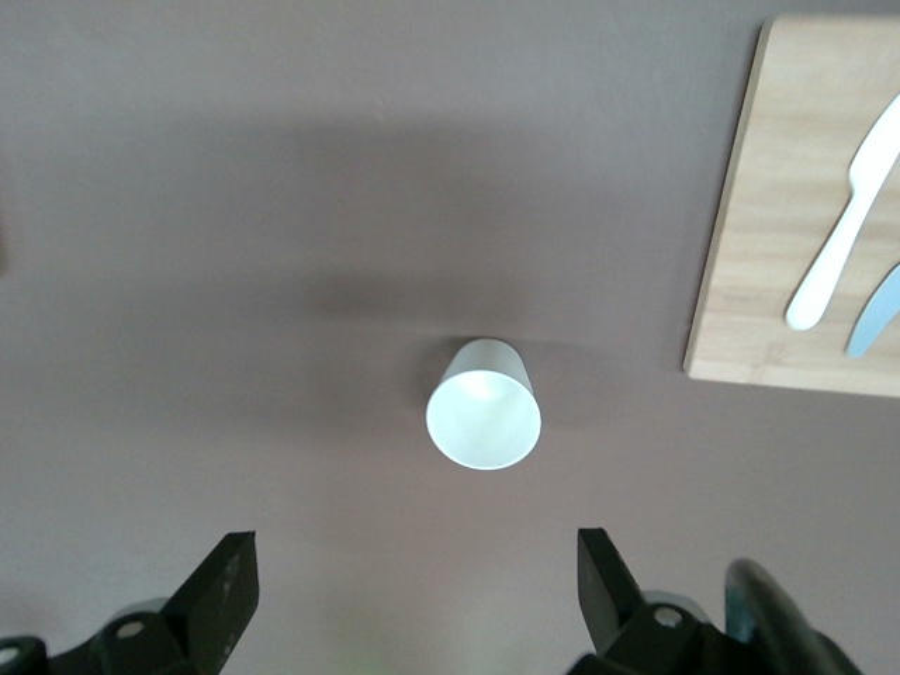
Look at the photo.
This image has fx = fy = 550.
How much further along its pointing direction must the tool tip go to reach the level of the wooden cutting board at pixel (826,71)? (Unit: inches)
7.1 inches

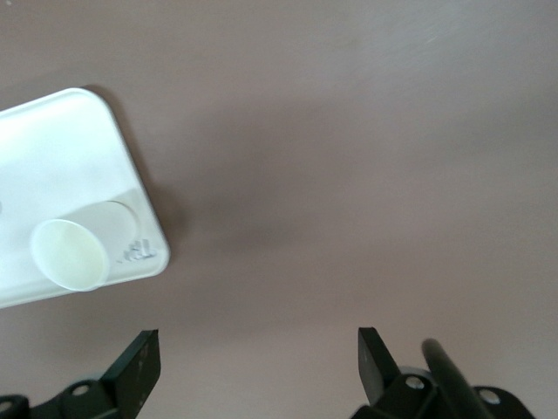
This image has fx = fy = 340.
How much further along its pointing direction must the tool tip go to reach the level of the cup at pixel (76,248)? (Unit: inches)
6.0 inches

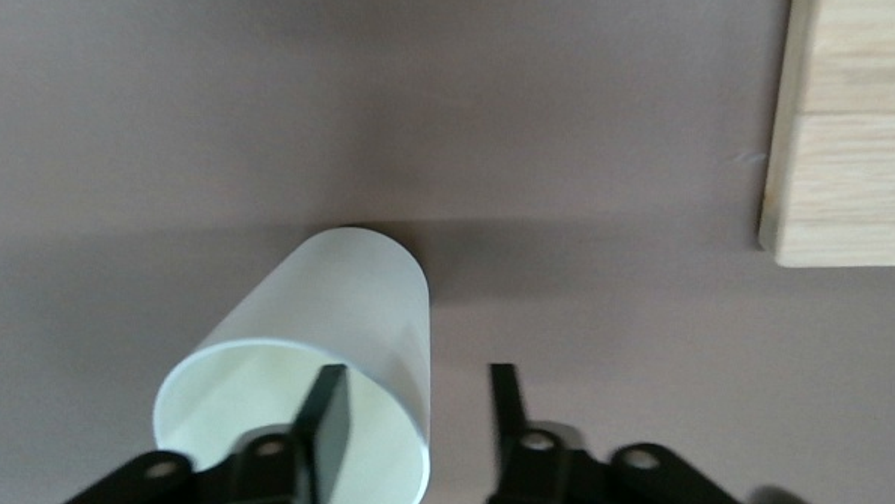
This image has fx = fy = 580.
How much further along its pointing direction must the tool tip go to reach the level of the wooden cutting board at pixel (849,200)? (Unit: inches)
0.9 inches

